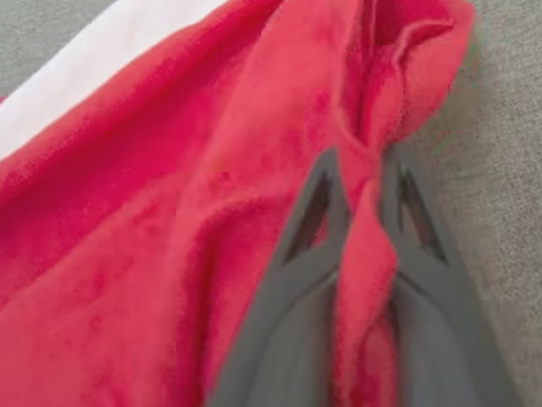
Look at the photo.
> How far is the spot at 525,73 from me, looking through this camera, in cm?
~16.6 cm
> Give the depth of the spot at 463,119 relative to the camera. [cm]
~16.7 cm
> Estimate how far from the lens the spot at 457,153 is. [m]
~0.162 m
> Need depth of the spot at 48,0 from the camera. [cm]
~27.4 cm
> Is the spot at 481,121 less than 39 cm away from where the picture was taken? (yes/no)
yes
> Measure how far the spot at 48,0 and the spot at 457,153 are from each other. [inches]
~7.5 in
